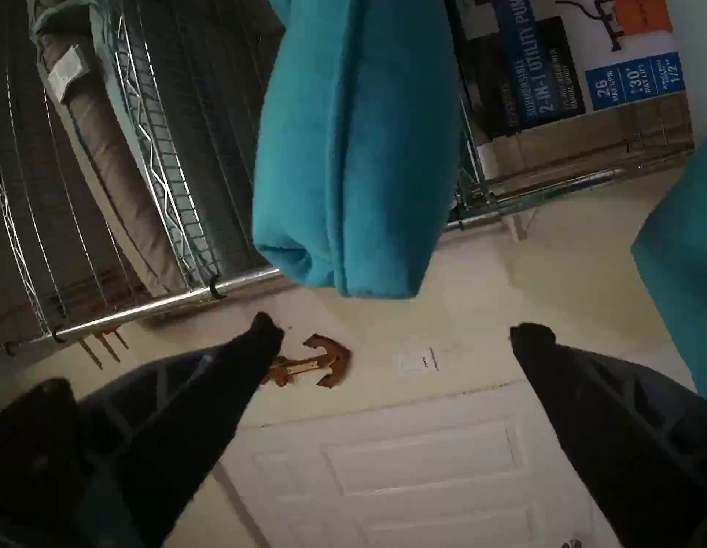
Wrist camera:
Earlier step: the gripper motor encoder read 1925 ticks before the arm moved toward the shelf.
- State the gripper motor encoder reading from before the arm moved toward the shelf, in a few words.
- 1925 ticks
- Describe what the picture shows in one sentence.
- Two dark gripper fingers reach into a tilted view of a room with a metal wire shelf holding cushions and a box, a teal fabric item hanging in front, and a white door below an anchor-shaped wall decoration.
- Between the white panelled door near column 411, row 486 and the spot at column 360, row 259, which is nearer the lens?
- The spot at column 360, row 259
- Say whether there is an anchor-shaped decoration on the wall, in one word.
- Yes
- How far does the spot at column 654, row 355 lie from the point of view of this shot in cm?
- Roughly 80 cm
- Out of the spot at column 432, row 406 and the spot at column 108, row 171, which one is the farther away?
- The spot at column 432, row 406
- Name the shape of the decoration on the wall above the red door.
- The door is white; the decoration is an anchor.
